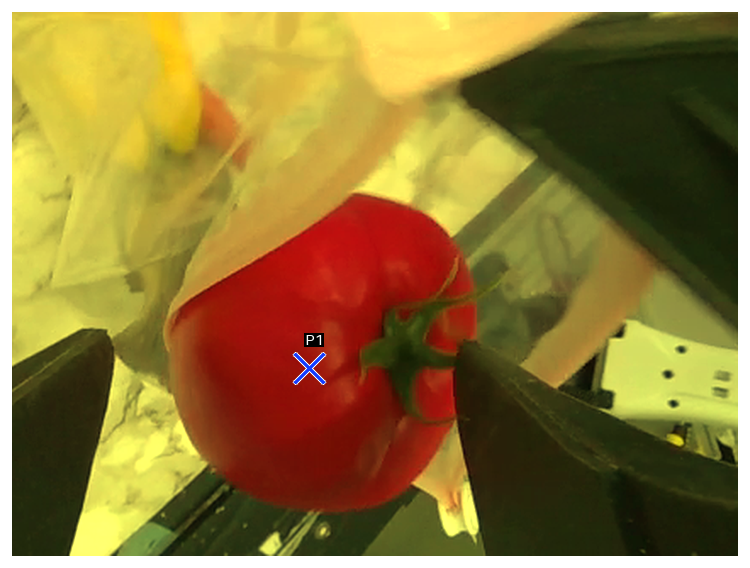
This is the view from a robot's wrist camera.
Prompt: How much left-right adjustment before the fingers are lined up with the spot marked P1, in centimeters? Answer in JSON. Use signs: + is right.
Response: {"right_cm": 0.7}

